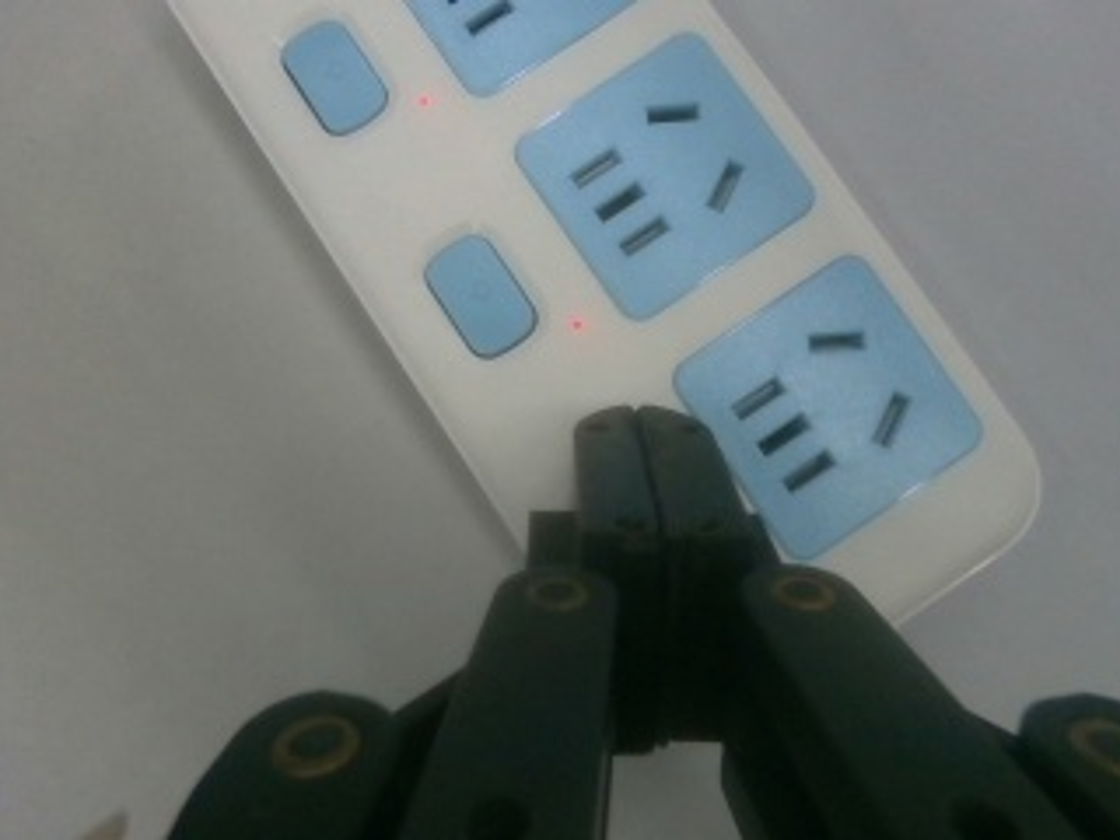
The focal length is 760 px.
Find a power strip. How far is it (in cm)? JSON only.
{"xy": [607, 243], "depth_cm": 11.4}
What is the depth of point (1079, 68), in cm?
14.6
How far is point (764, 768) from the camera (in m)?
0.067
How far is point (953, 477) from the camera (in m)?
0.110
